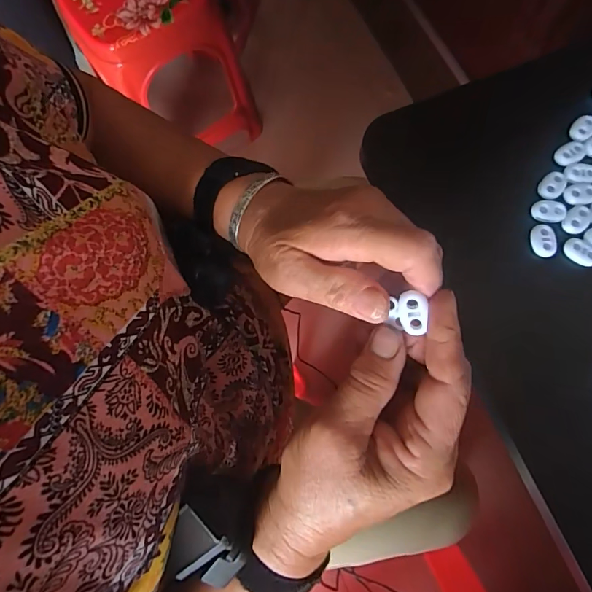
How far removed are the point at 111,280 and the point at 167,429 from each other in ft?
0.26

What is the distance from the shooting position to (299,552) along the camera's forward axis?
0.22 metres

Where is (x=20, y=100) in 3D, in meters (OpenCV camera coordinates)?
(-0.146, -0.104, 0.202)

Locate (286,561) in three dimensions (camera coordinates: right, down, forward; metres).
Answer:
(-0.005, 0.134, 0.225)

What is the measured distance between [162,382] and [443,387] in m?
0.14

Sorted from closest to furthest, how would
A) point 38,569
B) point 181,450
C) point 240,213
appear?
point 38,569, point 181,450, point 240,213

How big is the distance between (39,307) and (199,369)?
4.58 inches

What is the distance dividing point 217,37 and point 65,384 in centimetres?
80.0

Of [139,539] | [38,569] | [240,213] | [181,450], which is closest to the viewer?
[38,569]

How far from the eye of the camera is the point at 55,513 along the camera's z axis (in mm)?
165

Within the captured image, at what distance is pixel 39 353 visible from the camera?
171mm

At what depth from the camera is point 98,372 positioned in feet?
0.62

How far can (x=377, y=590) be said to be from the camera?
1.824ft

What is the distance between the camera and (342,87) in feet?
3.98

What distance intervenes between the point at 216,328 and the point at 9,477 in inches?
6.10

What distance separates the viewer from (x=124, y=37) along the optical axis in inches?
26.49

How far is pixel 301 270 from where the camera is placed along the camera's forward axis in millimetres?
211

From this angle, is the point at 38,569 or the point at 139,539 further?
the point at 139,539

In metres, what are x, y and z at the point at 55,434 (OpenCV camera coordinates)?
(-0.098, 0.056, 0.170)

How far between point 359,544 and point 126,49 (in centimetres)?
83.8

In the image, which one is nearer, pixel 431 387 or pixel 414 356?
pixel 431 387

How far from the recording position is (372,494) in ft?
0.63

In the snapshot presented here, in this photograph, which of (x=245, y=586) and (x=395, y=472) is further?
(x=245, y=586)
